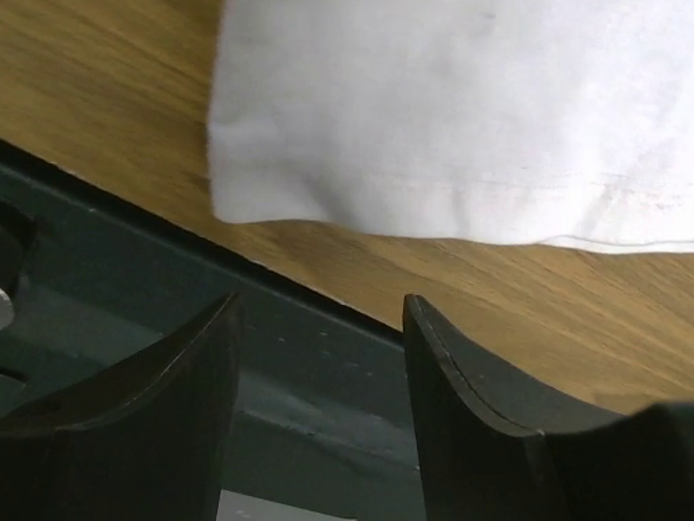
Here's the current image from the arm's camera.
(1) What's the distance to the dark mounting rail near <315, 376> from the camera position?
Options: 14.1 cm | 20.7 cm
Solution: 20.7 cm
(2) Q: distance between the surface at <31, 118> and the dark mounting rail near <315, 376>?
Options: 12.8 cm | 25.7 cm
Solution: 12.8 cm
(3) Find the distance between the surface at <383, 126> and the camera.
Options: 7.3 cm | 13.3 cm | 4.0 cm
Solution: 13.3 cm
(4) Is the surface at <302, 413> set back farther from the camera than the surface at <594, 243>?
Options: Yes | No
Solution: Yes
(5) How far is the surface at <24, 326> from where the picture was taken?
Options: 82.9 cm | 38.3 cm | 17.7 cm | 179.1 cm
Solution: 17.7 cm
